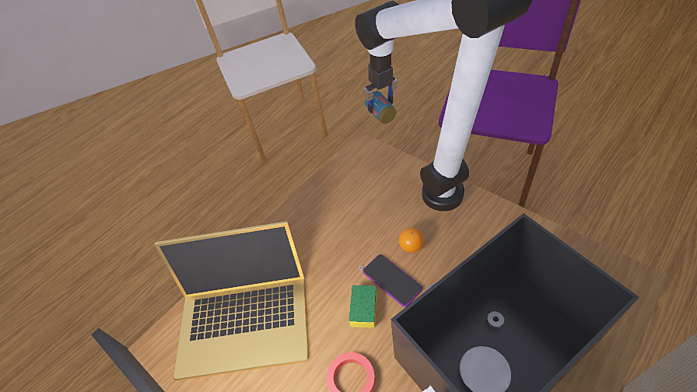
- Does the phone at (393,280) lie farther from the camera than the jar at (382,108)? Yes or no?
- no
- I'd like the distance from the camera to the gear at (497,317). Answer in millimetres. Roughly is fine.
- 1008 mm
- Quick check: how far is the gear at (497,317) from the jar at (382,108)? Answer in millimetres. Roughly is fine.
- 672 mm
